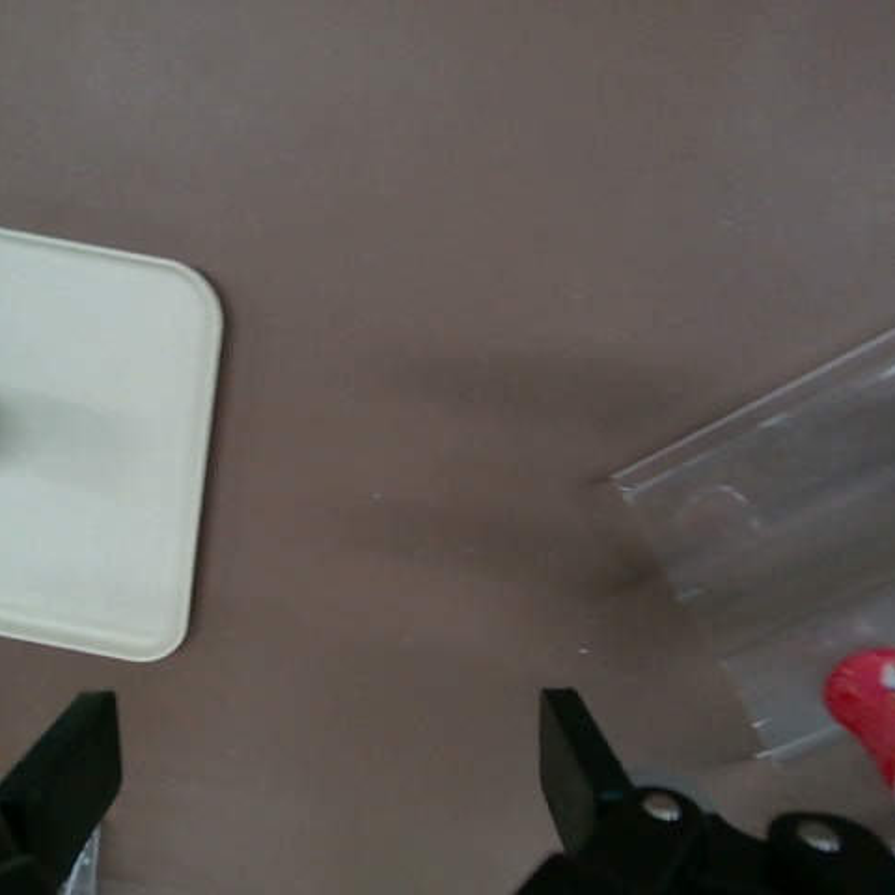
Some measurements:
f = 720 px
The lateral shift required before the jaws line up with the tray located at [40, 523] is twenty-one centimetres to the left.
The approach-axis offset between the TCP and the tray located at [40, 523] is thirty-one centimetres.
